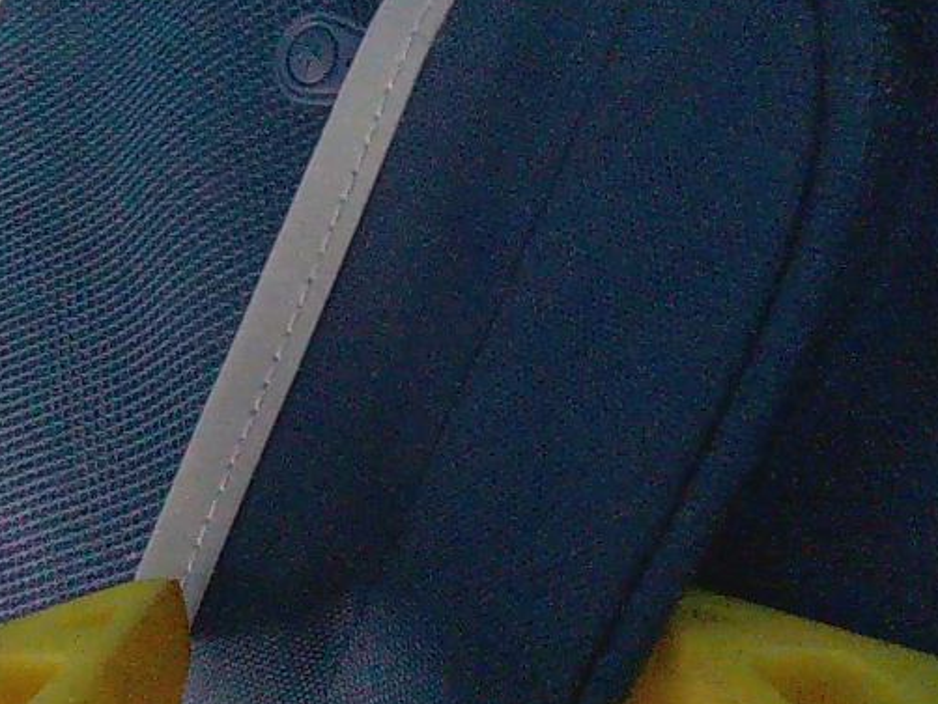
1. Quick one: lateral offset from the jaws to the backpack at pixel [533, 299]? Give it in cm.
1.6 cm right
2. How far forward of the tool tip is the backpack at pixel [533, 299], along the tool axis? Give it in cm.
1.0 cm
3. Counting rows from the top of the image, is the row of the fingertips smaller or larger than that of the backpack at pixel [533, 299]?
larger
